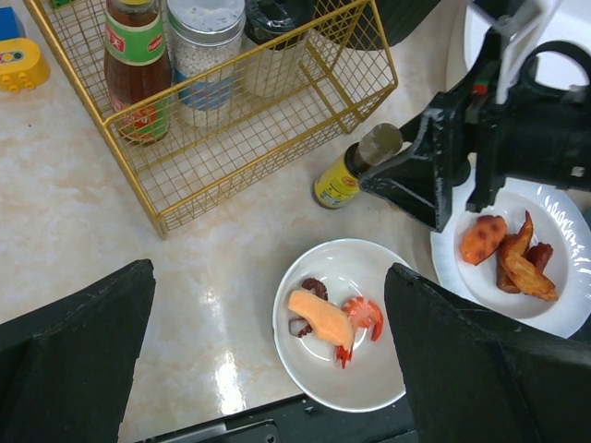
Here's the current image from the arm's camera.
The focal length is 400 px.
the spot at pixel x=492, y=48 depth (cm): 27.2
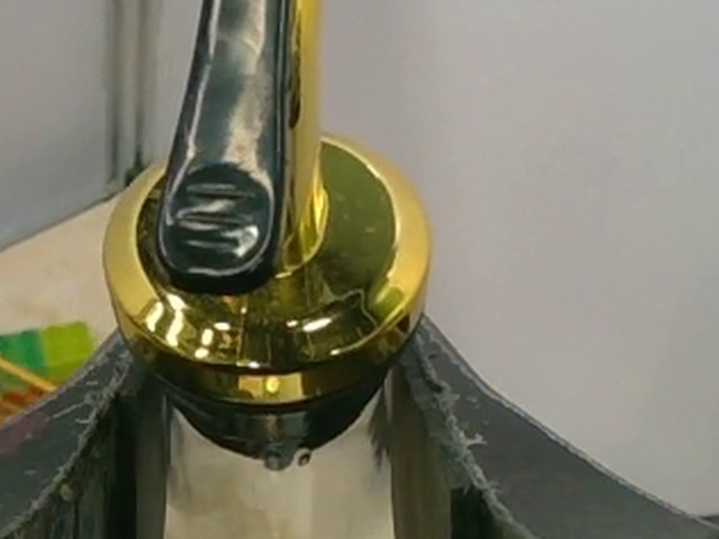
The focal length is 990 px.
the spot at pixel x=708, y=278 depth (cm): 54.0
